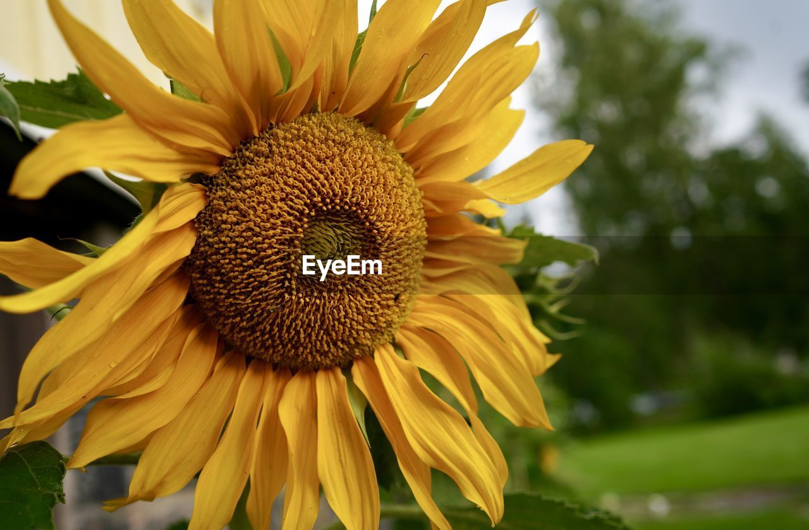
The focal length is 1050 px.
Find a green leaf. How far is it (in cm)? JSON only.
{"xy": [61, 101], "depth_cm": 43.7}
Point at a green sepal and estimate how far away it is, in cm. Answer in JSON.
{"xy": [552, 249], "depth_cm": 52.4}
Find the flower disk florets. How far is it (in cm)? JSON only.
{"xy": [318, 220], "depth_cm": 46.7}
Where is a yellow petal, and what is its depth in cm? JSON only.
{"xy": [113, 284], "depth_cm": 40.4}
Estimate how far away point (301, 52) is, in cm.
44.3
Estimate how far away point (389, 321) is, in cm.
49.0
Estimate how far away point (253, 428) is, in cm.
45.1
